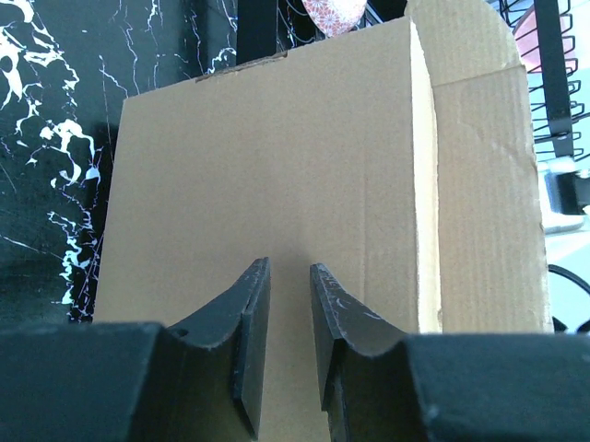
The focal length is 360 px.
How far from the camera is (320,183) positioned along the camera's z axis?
0.16m

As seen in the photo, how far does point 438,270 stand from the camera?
0.17m

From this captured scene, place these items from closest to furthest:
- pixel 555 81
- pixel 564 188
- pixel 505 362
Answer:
pixel 505 362, pixel 564 188, pixel 555 81

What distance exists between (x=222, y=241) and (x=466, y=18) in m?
0.16

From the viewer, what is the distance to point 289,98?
17.4 centimetres

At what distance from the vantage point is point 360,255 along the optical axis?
0.491ft

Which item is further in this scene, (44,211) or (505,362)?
(44,211)

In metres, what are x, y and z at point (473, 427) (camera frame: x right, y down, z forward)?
(0.016, 0.018, 0.032)

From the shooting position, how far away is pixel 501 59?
0.17 meters

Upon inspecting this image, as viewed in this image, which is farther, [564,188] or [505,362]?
[564,188]

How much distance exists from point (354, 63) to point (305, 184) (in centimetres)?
5.9

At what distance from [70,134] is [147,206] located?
81mm

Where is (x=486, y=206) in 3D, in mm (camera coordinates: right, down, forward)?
(88, -8, 165)

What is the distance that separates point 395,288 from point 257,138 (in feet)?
0.32

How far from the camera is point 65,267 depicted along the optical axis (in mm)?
219

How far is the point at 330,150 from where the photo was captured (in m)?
0.16

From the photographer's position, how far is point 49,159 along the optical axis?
218 mm

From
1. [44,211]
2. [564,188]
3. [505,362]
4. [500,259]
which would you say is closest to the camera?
[505,362]

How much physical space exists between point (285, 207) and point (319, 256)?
0.03 m

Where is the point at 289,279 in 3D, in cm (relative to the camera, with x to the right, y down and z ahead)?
(-0.3, 2.5, 16.1)

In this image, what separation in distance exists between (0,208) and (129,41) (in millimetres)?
151

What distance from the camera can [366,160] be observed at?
155 mm

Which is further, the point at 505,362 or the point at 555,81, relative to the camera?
the point at 555,81
